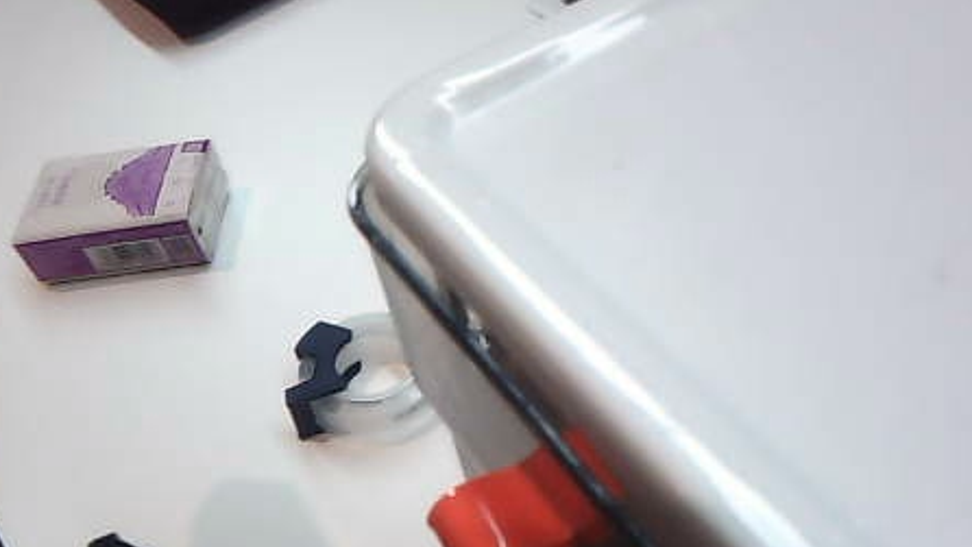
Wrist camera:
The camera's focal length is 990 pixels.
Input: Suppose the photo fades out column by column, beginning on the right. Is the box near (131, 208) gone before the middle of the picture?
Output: no
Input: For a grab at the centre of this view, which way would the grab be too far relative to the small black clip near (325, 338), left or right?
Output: right
